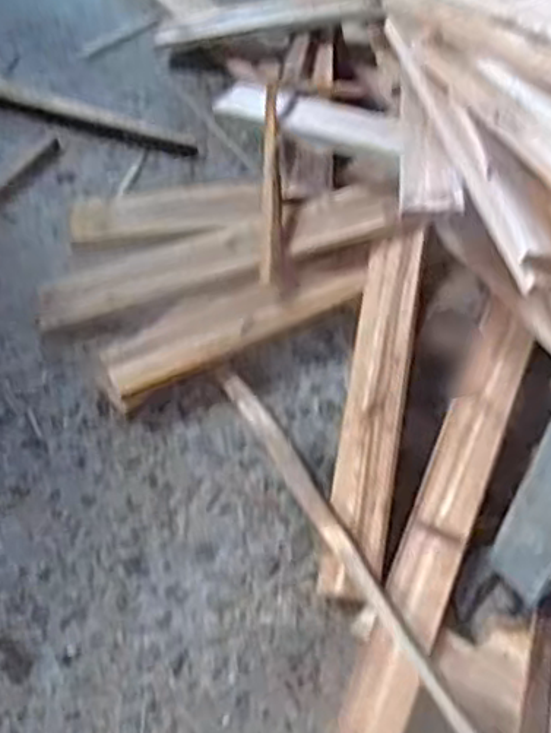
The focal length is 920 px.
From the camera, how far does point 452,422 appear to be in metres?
0.95

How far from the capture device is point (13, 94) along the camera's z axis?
4.296ft

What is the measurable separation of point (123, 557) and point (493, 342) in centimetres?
45.7

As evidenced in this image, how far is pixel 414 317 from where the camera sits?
1.01m

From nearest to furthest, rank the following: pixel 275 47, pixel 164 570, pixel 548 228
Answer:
pixel 548 228 < pixel 164 570 < pixel 275 47

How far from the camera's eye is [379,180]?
1.09 metres

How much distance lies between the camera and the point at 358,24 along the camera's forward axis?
1.31m

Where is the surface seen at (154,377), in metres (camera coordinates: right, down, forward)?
(-0.138, 0.013, 1.048)

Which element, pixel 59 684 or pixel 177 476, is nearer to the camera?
pixel 59 684

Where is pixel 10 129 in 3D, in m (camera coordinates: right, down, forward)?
(-0.365, -0.326, 1.283)

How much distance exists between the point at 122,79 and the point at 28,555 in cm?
69.1

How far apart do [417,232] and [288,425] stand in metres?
0.26

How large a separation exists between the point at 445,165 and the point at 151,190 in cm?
42.4

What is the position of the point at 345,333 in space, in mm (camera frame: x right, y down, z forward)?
(85, -39, 1106)

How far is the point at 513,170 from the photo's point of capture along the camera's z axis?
2.869 ft

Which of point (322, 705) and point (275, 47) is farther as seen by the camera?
point (275, 47)

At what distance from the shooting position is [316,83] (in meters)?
1.21

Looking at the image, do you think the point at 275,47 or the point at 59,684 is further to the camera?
the point at 275,47

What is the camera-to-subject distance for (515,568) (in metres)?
0.79

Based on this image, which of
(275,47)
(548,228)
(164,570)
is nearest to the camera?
(548,228)

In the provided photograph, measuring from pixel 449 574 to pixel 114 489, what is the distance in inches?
14.76

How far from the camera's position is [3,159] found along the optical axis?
1.26 metres

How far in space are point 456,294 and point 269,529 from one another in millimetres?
344
